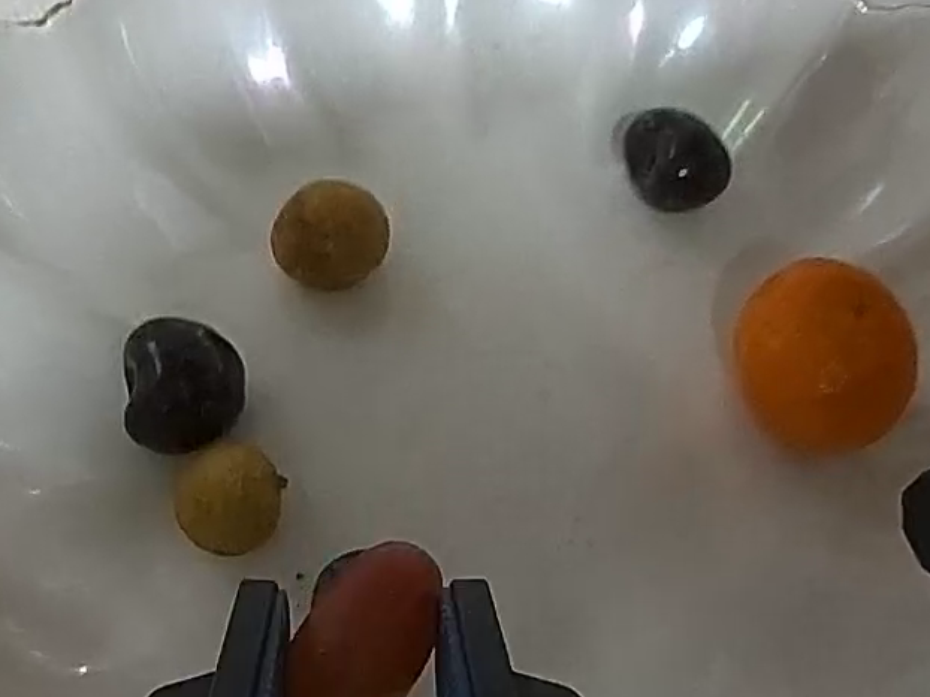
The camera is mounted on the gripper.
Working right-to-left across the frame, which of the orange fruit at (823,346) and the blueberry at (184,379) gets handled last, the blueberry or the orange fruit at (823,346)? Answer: the blueberry
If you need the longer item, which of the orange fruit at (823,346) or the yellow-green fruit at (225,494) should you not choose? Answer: the yellow-green fruit
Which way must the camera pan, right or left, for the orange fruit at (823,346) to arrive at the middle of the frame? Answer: right
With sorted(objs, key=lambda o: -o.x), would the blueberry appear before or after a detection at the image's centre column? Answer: after
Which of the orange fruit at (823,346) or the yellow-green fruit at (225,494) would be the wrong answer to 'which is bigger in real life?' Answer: the yellow-green fruit
